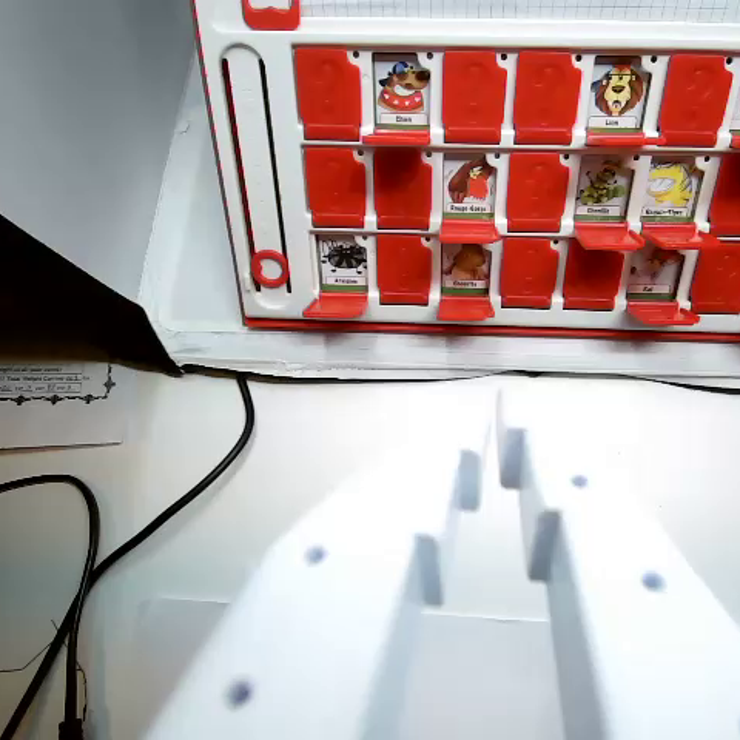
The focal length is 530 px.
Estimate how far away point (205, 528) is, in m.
0.27
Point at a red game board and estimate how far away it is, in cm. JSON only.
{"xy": [541, 327], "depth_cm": 28.6}
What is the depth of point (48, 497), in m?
0.28
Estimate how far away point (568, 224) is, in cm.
25.8
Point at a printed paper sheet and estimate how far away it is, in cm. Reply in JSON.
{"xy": [25, 401], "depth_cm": 29.6}
